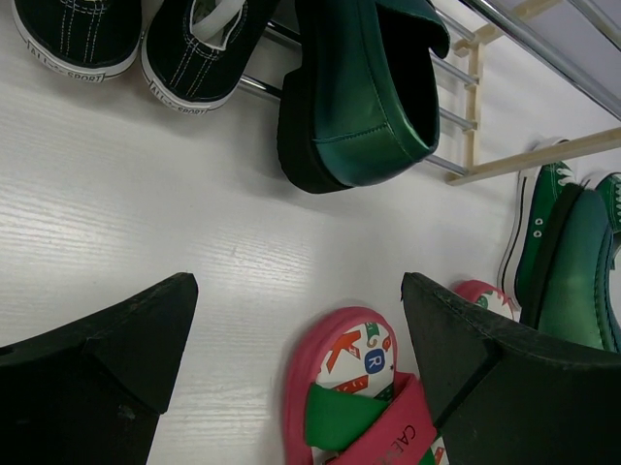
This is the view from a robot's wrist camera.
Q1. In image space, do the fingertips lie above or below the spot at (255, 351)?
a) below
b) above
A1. b) above

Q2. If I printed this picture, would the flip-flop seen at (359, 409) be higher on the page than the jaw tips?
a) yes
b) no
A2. b) no

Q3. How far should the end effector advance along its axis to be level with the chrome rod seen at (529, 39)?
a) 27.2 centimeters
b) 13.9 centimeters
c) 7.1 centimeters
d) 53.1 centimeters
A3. b) 13.9 centimeters

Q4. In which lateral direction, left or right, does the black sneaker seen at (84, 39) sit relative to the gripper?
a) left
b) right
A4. a) left

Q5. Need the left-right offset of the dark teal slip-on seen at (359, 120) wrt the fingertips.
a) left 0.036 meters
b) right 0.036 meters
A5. b) right 0.036 meters

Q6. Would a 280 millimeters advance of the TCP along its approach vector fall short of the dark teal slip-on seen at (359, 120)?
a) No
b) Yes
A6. a) No

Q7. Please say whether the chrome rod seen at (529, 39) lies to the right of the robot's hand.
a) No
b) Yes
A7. b) Yes

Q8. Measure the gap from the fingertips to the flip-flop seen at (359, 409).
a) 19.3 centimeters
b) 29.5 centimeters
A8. a) 19.3 centimeters

